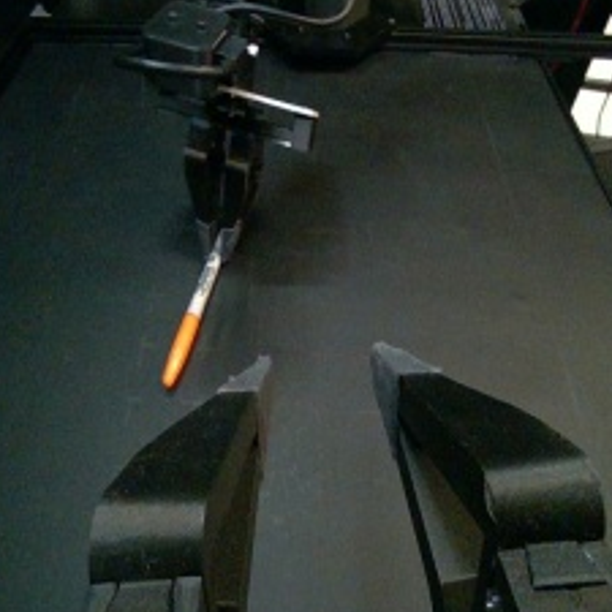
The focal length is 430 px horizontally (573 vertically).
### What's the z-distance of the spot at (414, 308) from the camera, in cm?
approximately 38.8 cm

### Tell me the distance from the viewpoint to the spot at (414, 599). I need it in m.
approximately 0.276 m

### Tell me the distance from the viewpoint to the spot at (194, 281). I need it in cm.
approximately 40.0 cm

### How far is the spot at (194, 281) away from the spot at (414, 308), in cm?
approximately 20.5 cm

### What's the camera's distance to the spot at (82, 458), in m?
approximately 0.318 m

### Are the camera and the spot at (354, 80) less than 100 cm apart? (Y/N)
Y

